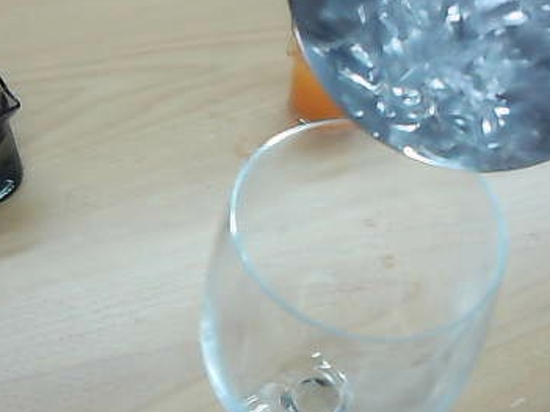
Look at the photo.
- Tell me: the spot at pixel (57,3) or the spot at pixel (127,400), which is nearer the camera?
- The spot at pixel (127,400).
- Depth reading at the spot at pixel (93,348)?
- 351 millimetres.
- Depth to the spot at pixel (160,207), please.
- 409 millimetres.
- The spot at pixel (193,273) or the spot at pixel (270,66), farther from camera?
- The spot at pixel (270,66).
